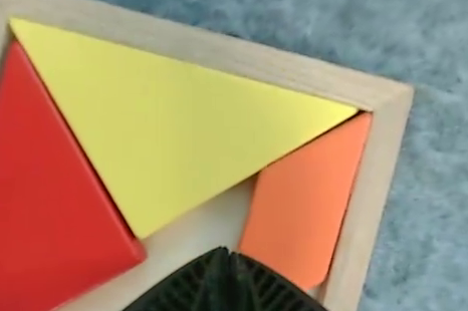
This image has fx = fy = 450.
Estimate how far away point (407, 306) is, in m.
0.12
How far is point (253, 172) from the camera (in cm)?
11.1
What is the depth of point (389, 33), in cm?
11.5
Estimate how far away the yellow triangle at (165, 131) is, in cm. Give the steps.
True size: about 4.4 cm
Opposite edges: (138, 236), (184, 62)
Apparent size = sqrt((184 - 138)^2 + (236 - 62)^2) = 180 px
Distance = focal length * true size / apparent size = 450 * 4.4 / 180 = 11.0 cm
